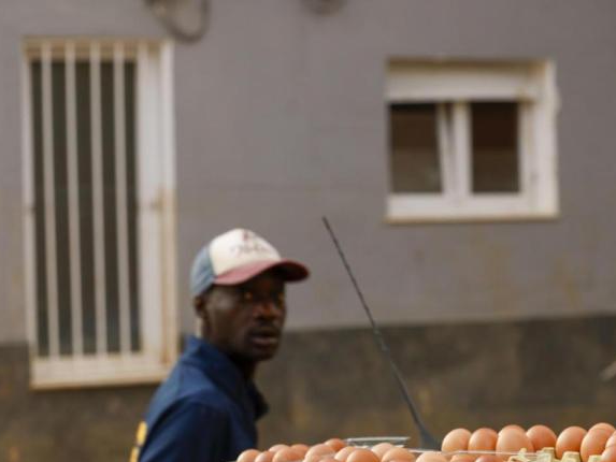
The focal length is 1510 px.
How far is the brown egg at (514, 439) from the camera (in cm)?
294.3
